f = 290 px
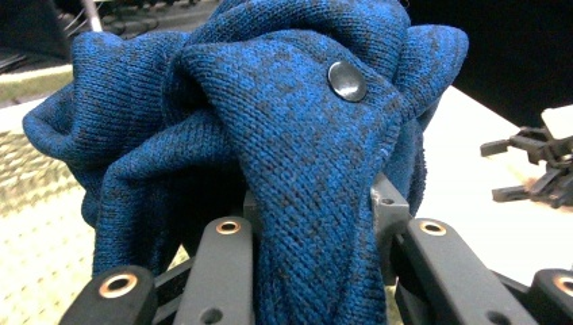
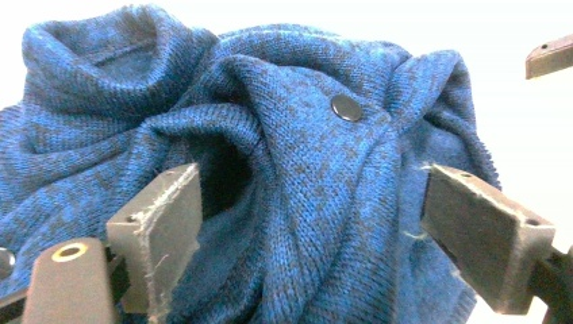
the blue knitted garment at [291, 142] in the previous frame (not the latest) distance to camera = 66 mm
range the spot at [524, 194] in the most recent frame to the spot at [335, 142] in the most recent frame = 150 mm
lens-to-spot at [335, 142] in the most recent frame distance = 85 mm
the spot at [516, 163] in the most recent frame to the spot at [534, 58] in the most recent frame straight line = 75 mm
